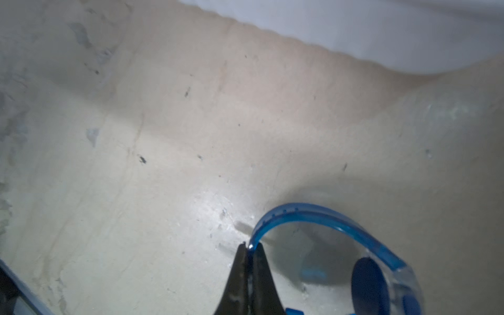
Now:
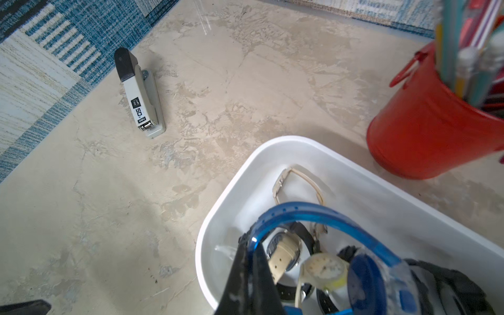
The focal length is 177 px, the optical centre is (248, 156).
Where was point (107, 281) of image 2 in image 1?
[48, 98]
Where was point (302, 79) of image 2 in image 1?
out of view
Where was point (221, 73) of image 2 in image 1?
out of view
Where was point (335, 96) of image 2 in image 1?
out of view
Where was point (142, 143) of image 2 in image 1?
out of view
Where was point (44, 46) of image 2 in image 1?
out of view
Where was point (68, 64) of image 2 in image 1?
out of view
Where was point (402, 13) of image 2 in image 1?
out of view
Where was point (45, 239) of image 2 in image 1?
out of view
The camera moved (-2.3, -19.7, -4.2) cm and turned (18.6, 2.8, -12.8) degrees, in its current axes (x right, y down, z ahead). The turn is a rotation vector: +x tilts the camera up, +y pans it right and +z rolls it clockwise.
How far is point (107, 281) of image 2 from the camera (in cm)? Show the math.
Same point in image 1: (48, 98)
Lens distortion: small, but non-square pixels can throw off triangulation
Depth by eye ≈ 23.5 cm
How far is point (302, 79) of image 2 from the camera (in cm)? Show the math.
Same point in image 1: out of view, so can't triangulate
Depth by eye ≈ 29.5 cm
